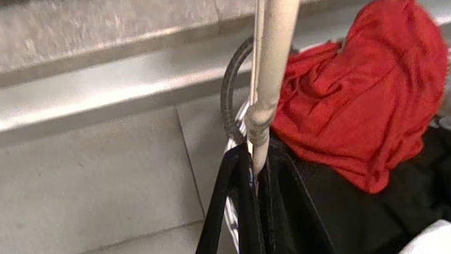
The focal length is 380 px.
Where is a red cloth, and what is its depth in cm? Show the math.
Location: (360, 91)
Edge pixels: (301, 158), (434, 24)
Span in pixels = √((434 − 301)² + (158 − 24)²) = 189 px
Actual span ≈ 20.1 cm
Distance = focal length × actual span / span in pixels = 380 × 20.1 / 189 = 40.4 cm
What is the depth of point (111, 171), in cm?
75.4
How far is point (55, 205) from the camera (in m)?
0.740
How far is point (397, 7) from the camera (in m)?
0.405
